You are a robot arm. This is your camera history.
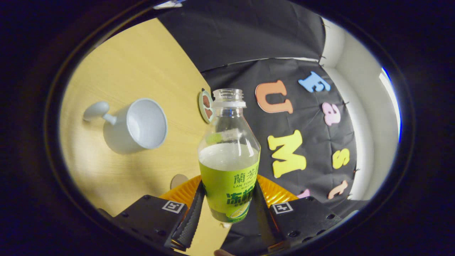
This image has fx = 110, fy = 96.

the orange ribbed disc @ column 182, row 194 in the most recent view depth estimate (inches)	3.6
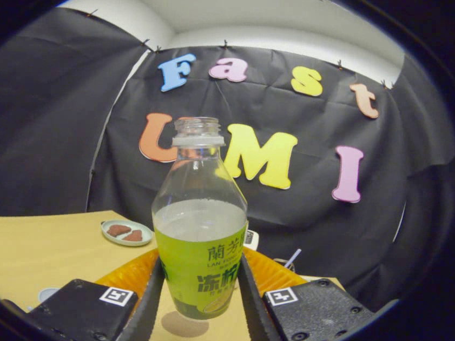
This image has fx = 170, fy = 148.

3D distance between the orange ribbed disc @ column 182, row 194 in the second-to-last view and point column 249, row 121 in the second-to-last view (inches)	28.7
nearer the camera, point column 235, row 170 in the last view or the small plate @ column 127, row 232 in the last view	small plate @ column 127, row 232 in the last view
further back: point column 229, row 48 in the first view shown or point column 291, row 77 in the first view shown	point column 291, row 77 in the first view shown
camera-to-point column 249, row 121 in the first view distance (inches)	30.9
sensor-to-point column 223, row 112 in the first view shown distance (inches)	4.1
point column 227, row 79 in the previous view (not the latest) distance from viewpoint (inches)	33.1
